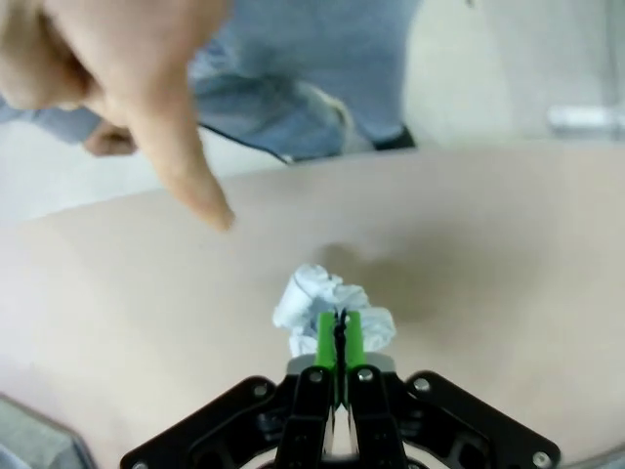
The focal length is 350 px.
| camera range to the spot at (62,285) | 28.2 centimetres |
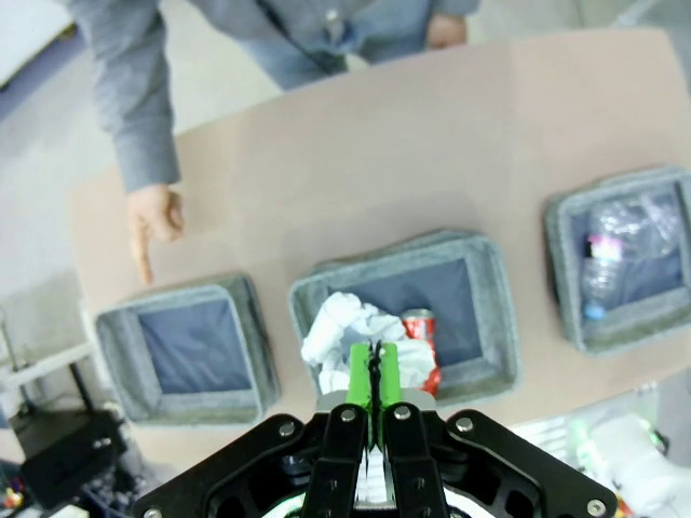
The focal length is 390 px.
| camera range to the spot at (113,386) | 59.2 centimetres |
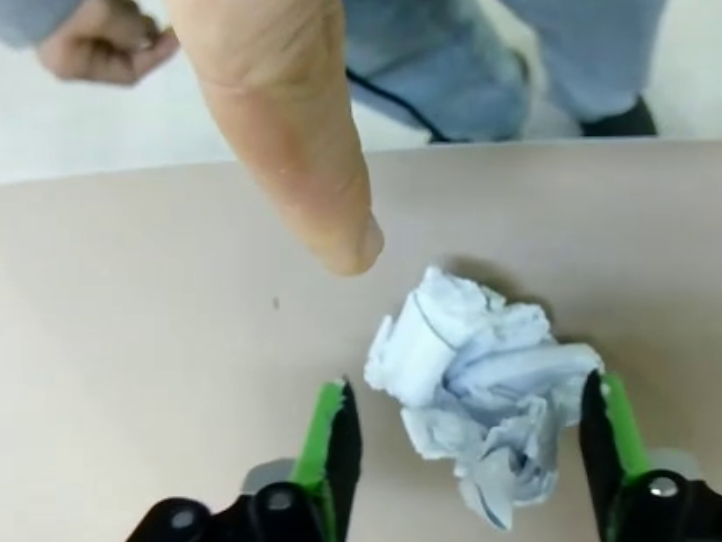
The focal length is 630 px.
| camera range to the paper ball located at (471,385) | 15.4 centimetres |
